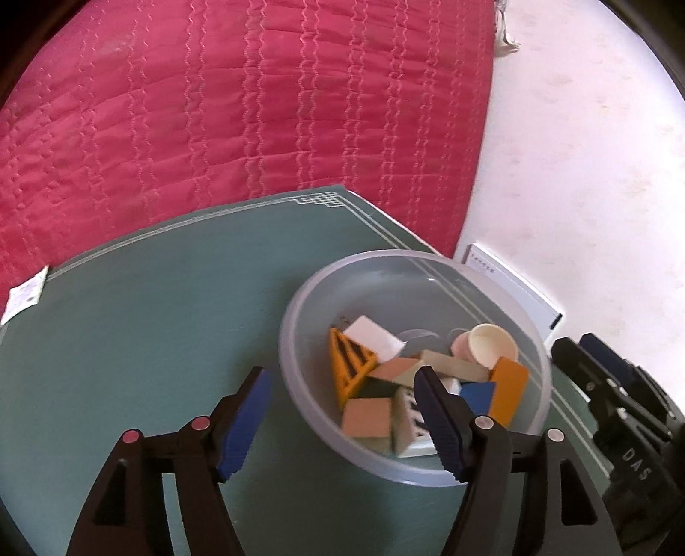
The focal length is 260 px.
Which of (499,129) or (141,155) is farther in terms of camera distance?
(499,129)

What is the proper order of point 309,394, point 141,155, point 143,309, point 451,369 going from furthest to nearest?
point 141,155 → point 143,309 → point 451,369 → point 309,394

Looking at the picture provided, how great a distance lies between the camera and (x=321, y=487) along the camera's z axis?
0.135 m

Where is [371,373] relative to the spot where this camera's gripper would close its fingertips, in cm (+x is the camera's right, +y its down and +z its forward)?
(1.8, 1.3, 3.8)

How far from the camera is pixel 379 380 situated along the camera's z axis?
169mm

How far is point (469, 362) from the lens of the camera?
173 mm

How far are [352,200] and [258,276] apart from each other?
0.256m

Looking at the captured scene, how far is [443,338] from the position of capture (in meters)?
0.228

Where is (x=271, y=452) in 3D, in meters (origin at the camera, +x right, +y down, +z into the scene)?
(-0.048, 0.101, 0.149)

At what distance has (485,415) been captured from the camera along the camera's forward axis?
0.074 metres

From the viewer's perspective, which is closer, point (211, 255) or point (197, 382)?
point (197, 382)

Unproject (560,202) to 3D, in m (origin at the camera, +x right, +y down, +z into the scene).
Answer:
(0.598, -0.272, 0.510)

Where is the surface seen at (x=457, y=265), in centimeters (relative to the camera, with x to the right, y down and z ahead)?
(12.1, -3.8, 26.5)

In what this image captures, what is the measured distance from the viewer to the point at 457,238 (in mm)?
862

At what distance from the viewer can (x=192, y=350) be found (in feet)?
0.657

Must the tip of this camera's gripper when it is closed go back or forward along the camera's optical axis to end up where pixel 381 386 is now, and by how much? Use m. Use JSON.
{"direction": "forward", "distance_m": 0.038}

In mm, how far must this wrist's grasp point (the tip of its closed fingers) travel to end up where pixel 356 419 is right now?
40

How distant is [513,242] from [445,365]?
744 millimetres

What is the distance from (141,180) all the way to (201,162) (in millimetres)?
113

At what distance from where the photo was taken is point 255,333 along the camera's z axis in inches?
8.72

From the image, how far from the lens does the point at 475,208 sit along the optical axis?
777 millimetres

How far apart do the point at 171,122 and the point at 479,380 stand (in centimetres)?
52.6

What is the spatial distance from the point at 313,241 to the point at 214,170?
0.243 metres

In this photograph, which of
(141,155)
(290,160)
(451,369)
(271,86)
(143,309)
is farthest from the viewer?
(290,160)

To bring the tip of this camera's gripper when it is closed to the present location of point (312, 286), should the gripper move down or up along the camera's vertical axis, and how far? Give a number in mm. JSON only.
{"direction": "up", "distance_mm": 47}

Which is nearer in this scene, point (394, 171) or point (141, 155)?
point (141, 155)

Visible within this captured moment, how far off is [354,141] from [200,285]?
0.419 metres
